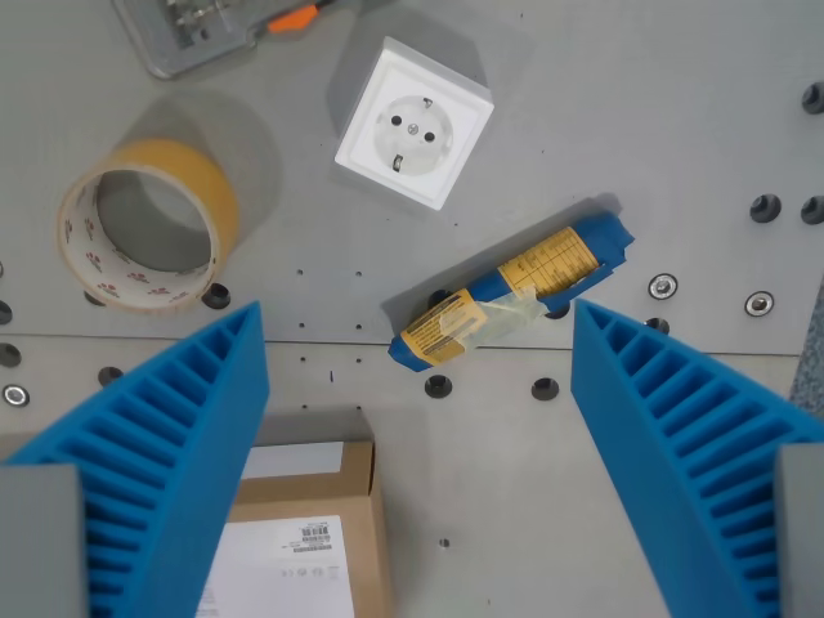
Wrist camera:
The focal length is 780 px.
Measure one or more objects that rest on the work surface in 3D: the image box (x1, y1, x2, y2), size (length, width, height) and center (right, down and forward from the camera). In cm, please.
white power socket: [335, 37, 494, 210]; [6.3, 6.0, 5.0]; [0.1, -10.0, 41.0] cm
yellow tape roll: [58, 139, 239, 313]; [9.0, 8.3, 5.0]; [-14.2, -4.7, 43.4] cm
blue yellow tube package: [389, 214, 633, 372]; [15.0, 3.5, 3.5]; [5.7, -1.0, 46.1] cm

